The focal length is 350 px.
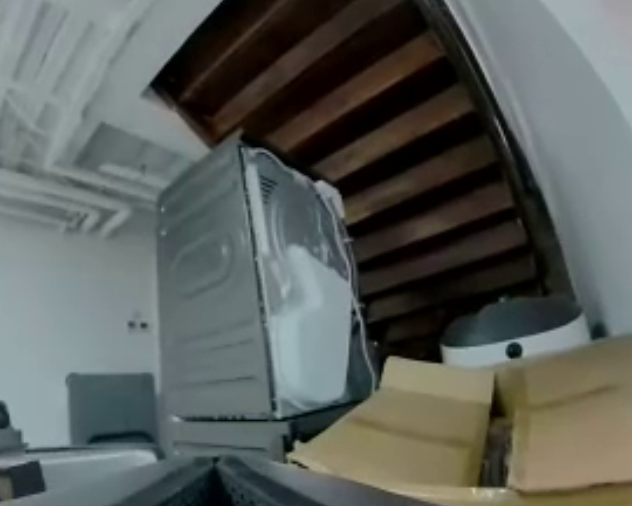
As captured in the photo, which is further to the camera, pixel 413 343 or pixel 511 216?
pixel 413 343

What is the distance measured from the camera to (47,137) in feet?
5.742

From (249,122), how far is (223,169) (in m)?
0.842

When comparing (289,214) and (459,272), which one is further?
(459,272)

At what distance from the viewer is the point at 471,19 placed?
1544mm

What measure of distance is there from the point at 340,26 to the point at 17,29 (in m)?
1.529

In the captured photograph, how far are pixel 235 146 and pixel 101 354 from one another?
6.359 feet

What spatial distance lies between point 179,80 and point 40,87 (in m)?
0.801

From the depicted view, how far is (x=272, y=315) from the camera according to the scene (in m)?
0.906

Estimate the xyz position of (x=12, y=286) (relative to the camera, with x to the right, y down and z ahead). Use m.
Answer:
(-1.939, 0.199, 1.753)

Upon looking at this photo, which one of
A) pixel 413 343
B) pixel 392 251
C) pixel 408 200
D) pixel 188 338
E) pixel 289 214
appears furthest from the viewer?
pixel 413 343

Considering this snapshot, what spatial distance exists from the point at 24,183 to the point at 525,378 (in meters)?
2.455

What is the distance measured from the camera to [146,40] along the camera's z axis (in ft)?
4.244

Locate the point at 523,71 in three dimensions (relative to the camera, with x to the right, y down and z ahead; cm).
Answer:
(71.4, -60.2, 110.5)

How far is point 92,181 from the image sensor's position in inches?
75.26

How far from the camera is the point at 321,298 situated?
1023 mm

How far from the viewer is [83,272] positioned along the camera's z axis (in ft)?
7.267

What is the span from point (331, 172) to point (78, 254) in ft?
6.216

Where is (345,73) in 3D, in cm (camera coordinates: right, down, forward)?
(16.3, -85.0, 163.9)

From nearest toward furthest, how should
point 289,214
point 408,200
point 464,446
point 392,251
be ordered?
point 464,446, point 289,214, point 408,200, point 392,251

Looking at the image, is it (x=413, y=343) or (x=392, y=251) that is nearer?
(x=392, y=251)

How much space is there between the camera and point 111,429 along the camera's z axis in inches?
71.90

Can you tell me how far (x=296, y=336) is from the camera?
34.52 inches
